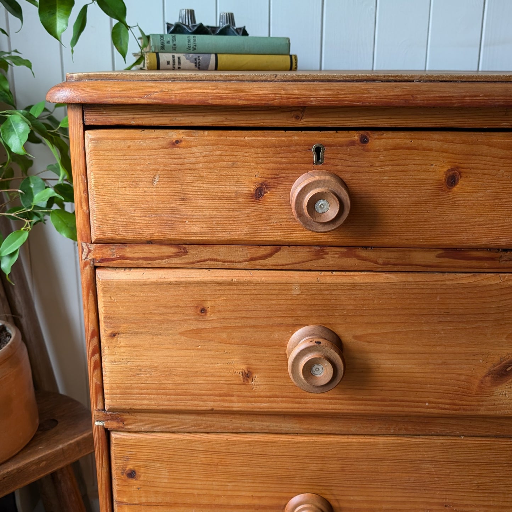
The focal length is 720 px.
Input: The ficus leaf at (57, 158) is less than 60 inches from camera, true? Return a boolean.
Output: True
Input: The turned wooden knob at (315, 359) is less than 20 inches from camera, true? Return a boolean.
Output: False
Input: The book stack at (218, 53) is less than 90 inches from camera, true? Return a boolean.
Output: True
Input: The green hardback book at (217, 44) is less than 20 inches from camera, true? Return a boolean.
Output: False
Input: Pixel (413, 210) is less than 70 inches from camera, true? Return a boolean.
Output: True
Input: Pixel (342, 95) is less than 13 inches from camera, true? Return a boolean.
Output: False
